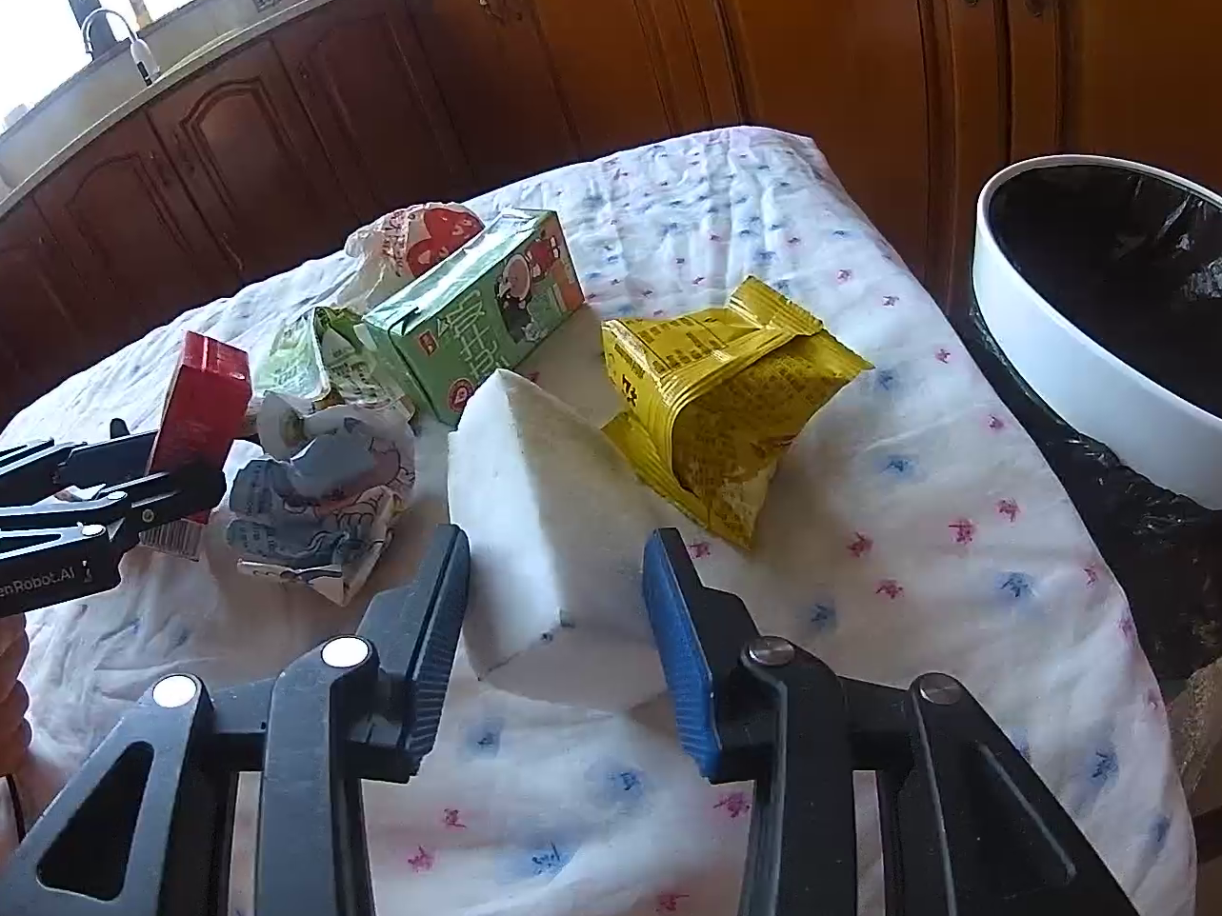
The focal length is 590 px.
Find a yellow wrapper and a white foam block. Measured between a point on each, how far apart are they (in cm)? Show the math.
Yellow wrapper: at (716, 394), depth ~ 13.5 cm
White foam block: at (540, 508), depth ~ 11.2 cm
Offset in the image plane ~ 4.6 cm
Depth offset = 13.5 - 11.2 = 2.3 cm
Distance = sqrt(offset in the image plane**2 + depth offset**2) = sqrt(4.6**2 + 2.3**2) = 5.1 cm
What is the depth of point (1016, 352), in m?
0.142
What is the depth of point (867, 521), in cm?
13.5
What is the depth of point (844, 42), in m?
0.517
